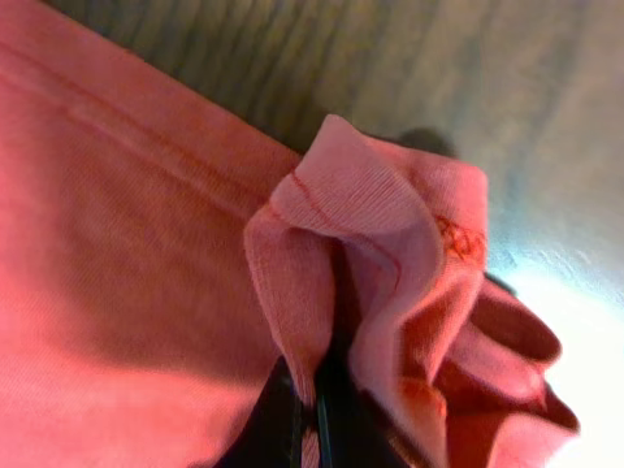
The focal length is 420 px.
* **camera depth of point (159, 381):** 0.107 m
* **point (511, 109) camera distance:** 0.088 m
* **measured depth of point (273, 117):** 0.091 m
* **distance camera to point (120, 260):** 0.100 m
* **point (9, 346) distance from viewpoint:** 0.107 m
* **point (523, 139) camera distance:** 0.090 m
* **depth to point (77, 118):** 0.092 m
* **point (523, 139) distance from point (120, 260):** 0.095 m
